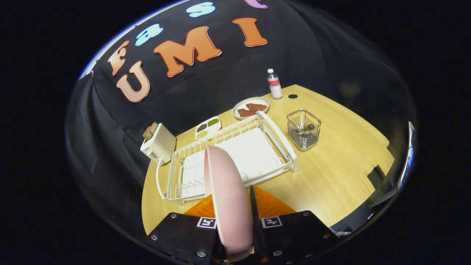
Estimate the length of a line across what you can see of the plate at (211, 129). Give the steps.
Real size: about 16.0 cm
Edges: (194, 134), (220, 121)
Size in the image = sqrt((220 - 194)^2 + (134 - 121)^2) = 29 px
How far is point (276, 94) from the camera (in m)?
0.58
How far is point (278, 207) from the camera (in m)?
0.08
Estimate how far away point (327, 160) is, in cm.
26.8
